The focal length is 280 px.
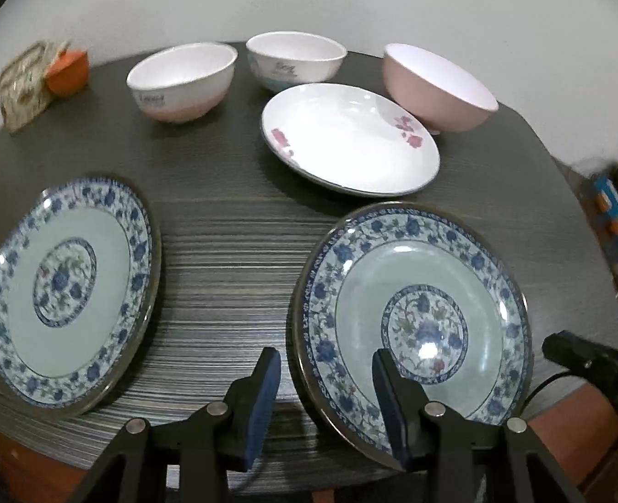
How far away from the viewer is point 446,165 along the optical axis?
0.910 ft

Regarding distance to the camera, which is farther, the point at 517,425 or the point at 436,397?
the point at 436,397

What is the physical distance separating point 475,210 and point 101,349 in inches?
13.19

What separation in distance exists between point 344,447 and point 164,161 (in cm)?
25.9

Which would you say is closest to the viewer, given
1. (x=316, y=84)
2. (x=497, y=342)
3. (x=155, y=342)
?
(x=155, y=342)

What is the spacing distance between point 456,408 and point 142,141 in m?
0.346

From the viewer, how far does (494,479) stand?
4.6 cm

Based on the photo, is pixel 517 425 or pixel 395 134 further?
pixel 395 134

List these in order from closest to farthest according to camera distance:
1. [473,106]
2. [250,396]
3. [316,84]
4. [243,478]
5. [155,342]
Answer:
1. [250,396]
2. [243,478]
3. [155,342]
4. [473,106]
5. [316,84]

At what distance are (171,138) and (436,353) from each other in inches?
11.36

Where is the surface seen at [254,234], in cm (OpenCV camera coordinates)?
(-3.8, -1.2, 19.8)

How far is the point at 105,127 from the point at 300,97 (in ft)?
0.725

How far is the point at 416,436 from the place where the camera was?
62mm

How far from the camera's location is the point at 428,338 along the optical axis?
17.4 centimetres

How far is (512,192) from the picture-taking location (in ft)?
0.941

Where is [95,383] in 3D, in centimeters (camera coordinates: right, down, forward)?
(-12.7, 7.2, 11.9)

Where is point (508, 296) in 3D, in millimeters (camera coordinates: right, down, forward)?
(163, 33, 189)

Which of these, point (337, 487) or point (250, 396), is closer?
point (250, 396)

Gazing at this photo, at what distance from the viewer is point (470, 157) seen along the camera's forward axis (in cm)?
30.1

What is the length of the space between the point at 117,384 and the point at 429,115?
34.8 cm

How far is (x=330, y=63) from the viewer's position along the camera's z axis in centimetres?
24.4

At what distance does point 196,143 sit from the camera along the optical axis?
0.235 m

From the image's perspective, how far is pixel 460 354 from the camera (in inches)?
6.72
